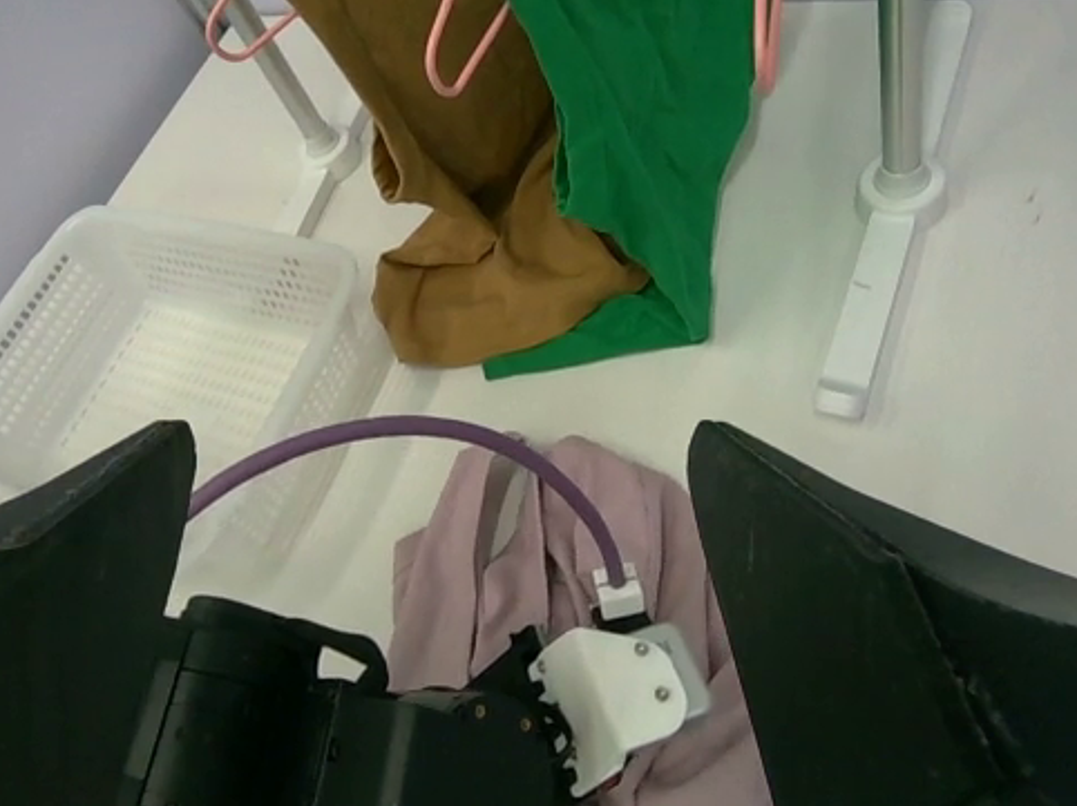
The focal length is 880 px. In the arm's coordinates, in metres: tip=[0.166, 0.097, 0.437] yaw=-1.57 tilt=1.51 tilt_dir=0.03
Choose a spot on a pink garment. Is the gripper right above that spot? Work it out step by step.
Pink garment: at (696, 791)
Spot straight below the gripper: (721, 782)
Error right in the image ≈ -0.014 m
Error up in the image ≈ -0.003 m
Image right, in the arm's axes = (cos(yaw), sin(yaw)) = (cos(-1.57), sin(-1.57)) = (0.001, -1.000)
Image up, in the arm's axes = (-sin(yaw), cos(yaw)) = (1.000, 0.001)
Move = error right · image right + error up · image up = -0.014 · (0.001, -1.000) + (-0.003) · (1.000, 0.001) = (-0.003, 0.014) m
New position = tip + move = (0.166, 0.097) + (-0.003, 0.014) = (0.163, 0.111) m
Length of the move = √((-0.003)² + 0.014²) = 0.014 m
Lined up (within 0.02 m)? 0.014 < 0.02, so yes
